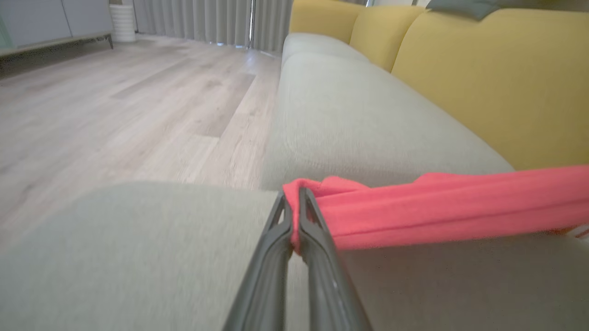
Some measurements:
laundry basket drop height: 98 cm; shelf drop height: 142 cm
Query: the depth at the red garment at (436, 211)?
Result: 104 mm
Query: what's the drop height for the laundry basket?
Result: 98 cm
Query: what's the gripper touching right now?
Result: it's pinching the end of a pinkish-red piece of fabric.
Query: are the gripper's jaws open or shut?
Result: the gripper is closed, with its tips together.
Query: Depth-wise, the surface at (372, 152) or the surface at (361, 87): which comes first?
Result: The surface at (372, 152)
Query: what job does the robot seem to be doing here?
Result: picking up cloth from a sofa
